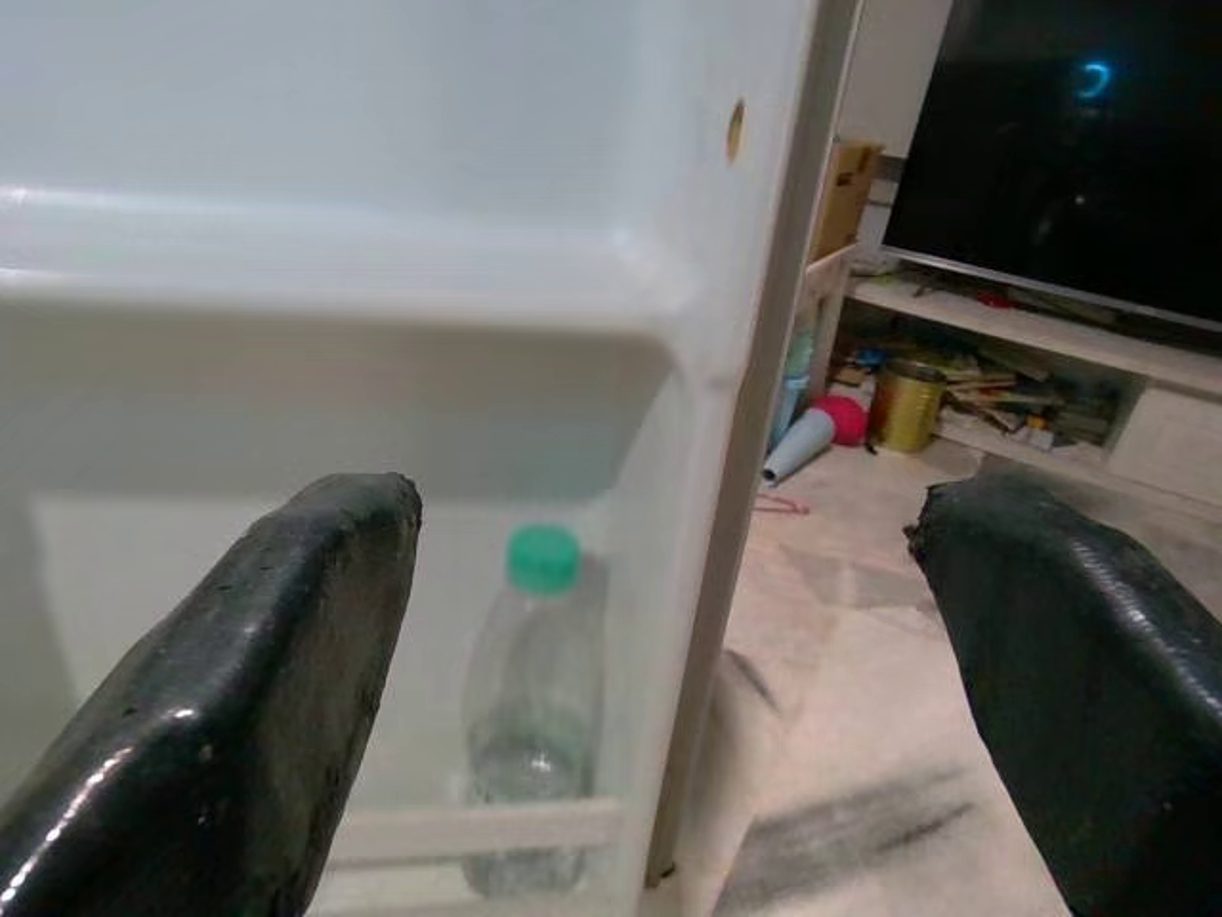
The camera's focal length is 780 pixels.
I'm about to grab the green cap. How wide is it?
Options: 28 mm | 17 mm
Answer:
28 mm
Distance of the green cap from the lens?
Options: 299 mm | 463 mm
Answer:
299 mm
